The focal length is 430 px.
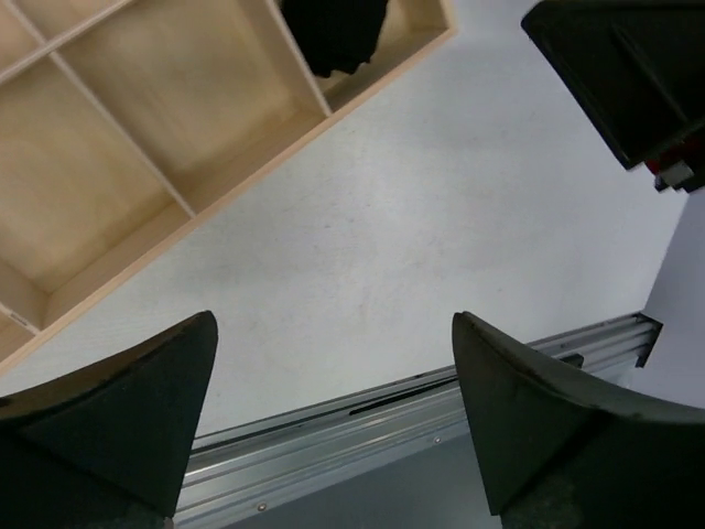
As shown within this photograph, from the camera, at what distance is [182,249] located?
31.8 centimetres

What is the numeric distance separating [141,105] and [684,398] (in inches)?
36.19

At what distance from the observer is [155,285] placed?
1.046ft

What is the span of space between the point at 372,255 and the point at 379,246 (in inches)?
0.40

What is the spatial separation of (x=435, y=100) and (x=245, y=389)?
307 millimetres

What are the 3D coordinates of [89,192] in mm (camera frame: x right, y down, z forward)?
(-164, -49, 270)

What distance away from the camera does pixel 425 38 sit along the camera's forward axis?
1.002 feet

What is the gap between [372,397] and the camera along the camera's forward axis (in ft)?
1.59

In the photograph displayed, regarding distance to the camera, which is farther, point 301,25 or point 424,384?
point 424,384

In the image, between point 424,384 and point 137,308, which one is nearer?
point 137,308

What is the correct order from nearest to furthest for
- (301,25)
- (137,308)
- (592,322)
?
(301,25)
(137,308)
(592,322)

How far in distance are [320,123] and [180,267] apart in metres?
0.15

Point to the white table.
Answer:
[442, 220]

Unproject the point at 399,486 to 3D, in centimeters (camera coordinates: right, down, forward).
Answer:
(6.7, 29.4, 58.4)

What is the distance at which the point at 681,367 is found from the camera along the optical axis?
29.47 inches

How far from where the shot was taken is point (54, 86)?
242 mm

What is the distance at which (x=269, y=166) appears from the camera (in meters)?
0.27

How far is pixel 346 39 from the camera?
26.9cm
